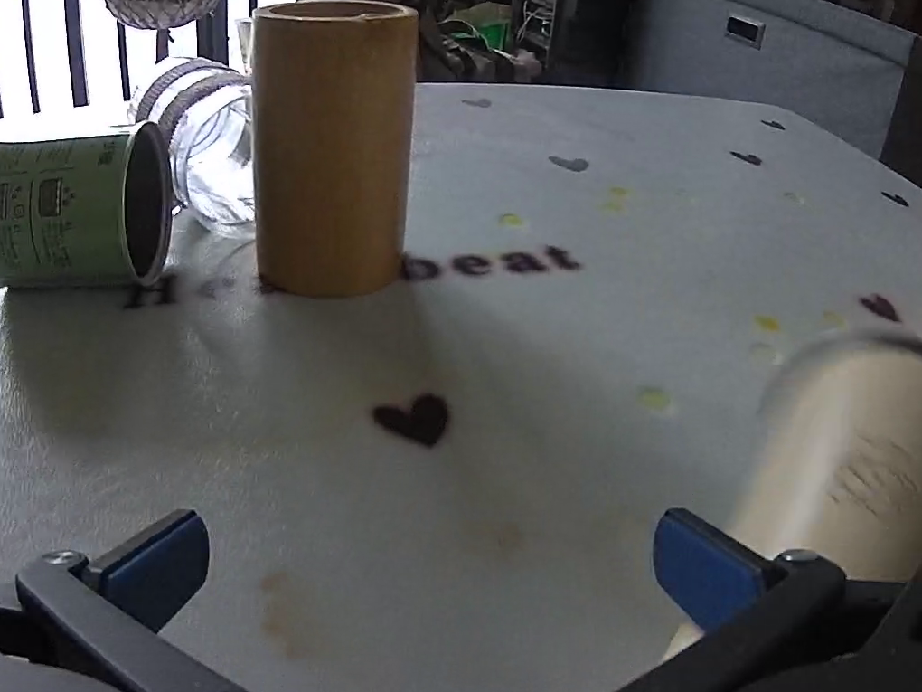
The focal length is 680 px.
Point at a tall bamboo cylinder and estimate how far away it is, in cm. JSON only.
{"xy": [333, 150], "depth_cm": 25.4}
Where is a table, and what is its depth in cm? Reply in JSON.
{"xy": [160, 422], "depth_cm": 22.0}
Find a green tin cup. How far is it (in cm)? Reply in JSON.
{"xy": [62, 209], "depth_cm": 23.7}
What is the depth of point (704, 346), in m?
0.281
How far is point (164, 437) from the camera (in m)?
0.215
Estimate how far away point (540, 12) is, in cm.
140.3
